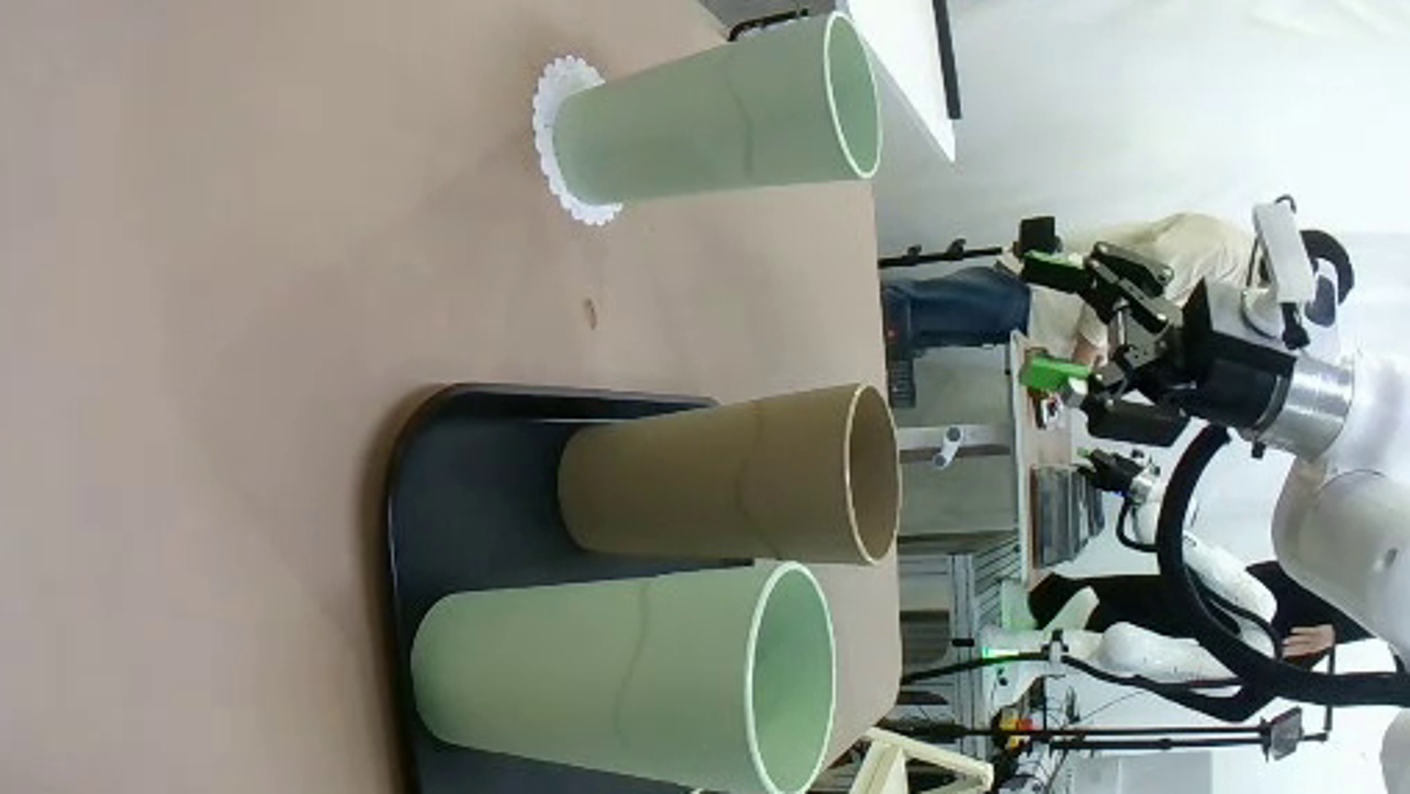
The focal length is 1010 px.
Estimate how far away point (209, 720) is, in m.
0.282
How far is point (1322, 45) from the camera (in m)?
2.371
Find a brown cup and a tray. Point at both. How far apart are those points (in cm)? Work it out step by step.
Brown cup: at (739, 473), depth ≈ 43.1 cm
Tray: at (431, 587), depth ≈ 39.4 cm
Difference in the image plane ≈ 13.4 cm
Depth difference = 43.1 - 39.4 = 3.7 cm
Straight-line distance = sqrt(difference in the image plane^2 + depth difference^2) = sqrt(13.4^2 + 3.7^2) = 13.9 cm
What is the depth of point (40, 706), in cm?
21.8
